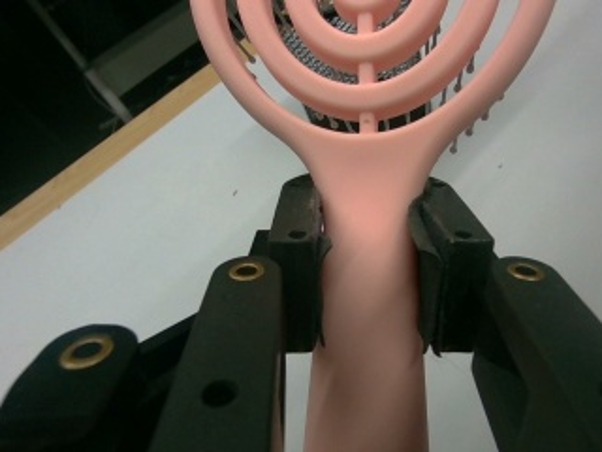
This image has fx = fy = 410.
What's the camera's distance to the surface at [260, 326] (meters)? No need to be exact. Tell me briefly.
The surface at [260, 326] has a depth from the camera of 0.06 m.
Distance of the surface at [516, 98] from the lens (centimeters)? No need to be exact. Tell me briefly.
The distance from the camera to the surface at [516, 98] is 25 cm.
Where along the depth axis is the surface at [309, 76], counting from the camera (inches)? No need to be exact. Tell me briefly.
The distance from the camera to the surface at [309, 76] is 4 in.
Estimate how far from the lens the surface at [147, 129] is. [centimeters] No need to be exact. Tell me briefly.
The surface at [147, 129] lies at roughly 43 cm from the camera.
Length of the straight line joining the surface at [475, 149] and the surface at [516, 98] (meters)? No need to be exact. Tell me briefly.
The distance separating the surface at [475, 149] and the surface at [516, 98] is roughly 0.05 m.
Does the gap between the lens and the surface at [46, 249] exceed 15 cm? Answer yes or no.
Yes
